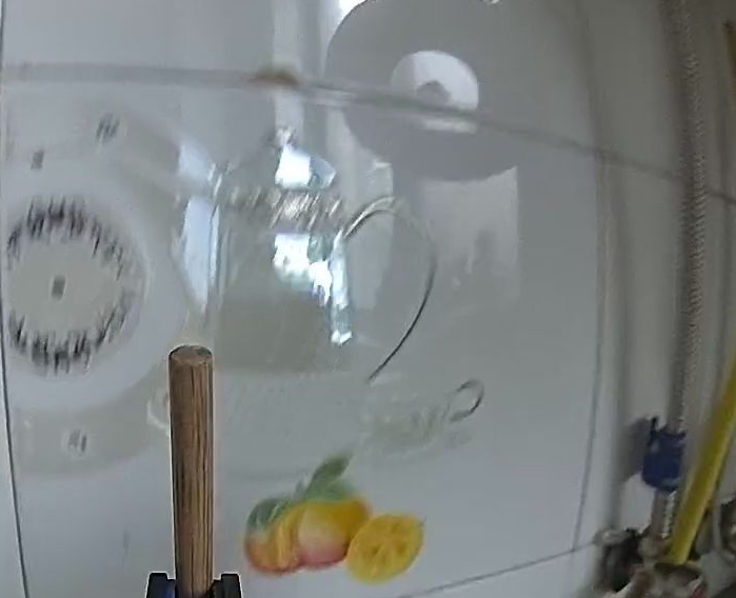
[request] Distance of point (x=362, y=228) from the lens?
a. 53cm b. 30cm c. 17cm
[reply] b.
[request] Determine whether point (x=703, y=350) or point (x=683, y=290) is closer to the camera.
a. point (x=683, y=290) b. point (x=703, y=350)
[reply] a.
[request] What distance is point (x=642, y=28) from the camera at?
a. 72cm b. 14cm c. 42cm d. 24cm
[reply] c.
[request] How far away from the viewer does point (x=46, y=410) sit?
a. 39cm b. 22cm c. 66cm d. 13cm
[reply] b.
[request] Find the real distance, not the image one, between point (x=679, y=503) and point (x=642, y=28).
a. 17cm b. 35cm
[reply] b.
